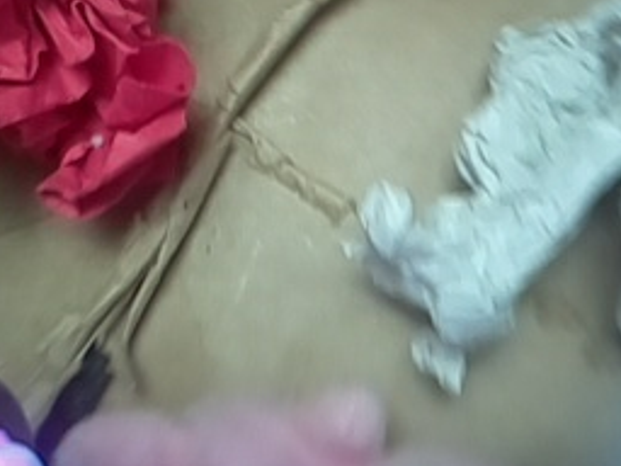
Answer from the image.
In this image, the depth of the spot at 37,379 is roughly 14.5 cm.
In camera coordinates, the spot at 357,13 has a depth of 15.8 cm.
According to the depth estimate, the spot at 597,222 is 14.7 cm from the camera.
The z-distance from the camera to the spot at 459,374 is 13.9 cm.
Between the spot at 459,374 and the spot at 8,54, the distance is 9.3 cm.
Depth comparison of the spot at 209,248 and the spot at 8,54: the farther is the spot at 209,248.
